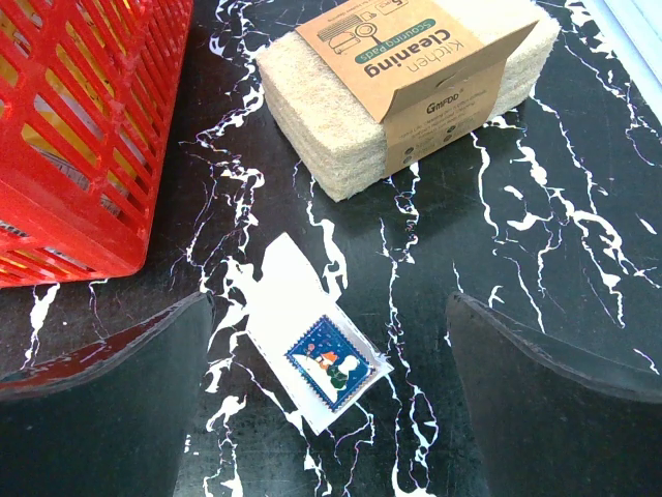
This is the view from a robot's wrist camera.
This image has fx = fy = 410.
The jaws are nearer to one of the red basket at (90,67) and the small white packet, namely the small white packet.
